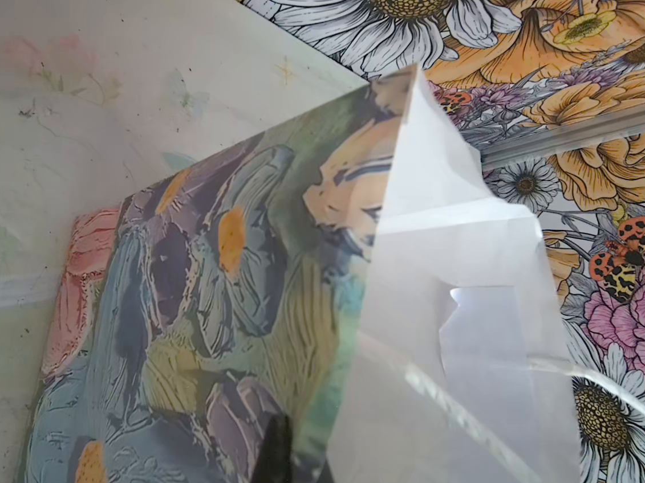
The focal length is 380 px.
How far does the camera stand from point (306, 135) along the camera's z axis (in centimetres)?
12.7

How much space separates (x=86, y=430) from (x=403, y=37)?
20.71 inches

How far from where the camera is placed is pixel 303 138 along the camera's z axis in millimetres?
127

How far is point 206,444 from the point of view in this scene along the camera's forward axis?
0.114 metres

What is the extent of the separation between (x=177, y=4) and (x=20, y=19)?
139 millimetres

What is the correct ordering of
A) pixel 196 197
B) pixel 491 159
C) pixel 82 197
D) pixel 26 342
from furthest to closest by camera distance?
pixel 491 159 > pixel 82 197 > pixel 26 342 > pixel 196 197

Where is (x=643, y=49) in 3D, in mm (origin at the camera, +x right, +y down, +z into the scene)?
(460, -260, 578)

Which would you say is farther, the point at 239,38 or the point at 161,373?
the point at 239,38

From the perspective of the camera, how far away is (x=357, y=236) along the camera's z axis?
91 millimetres

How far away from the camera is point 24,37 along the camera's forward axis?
0.832 ft

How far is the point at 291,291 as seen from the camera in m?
0.100

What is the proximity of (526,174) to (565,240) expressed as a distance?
155 mm

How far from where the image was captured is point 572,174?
2.765ft

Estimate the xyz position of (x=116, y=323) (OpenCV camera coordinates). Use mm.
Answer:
(-103, 38, 186)

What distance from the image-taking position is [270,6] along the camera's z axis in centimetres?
44.0

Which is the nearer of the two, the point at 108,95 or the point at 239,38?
the point at 108,95

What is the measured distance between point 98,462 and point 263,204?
128mm

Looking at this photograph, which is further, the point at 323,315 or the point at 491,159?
the point at 491,159

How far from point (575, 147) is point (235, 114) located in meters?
0.768

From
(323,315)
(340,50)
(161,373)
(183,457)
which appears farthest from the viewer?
(340,50)

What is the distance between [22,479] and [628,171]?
99.2 centimetres

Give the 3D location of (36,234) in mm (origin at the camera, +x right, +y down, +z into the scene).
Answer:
(-198, -5, 250)

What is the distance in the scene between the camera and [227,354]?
11.7 centimetres
